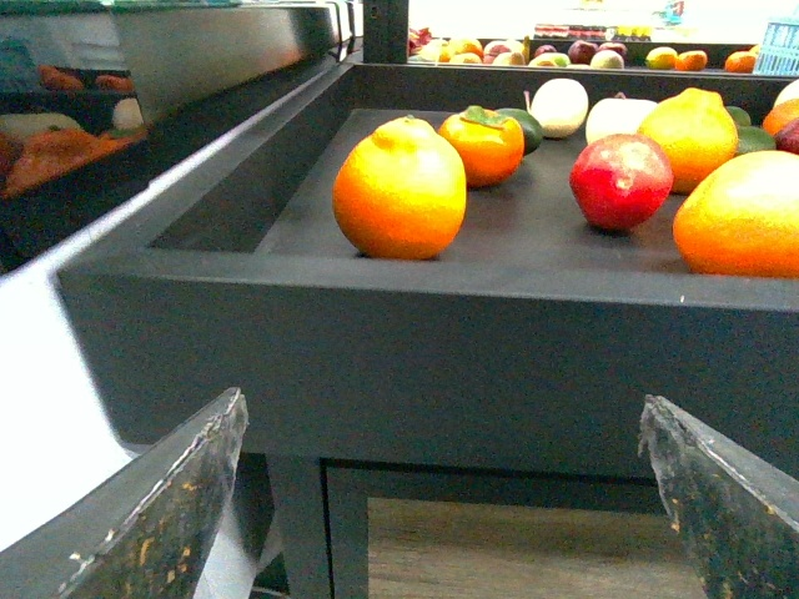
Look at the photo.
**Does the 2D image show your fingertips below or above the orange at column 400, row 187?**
The fingertips appear below the orange at column 400, row 187 in the 2D image.

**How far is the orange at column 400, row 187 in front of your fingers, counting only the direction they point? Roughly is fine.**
The orange at column 400, row 187 is 8 inches ahead.

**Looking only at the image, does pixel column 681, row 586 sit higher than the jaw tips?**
No.

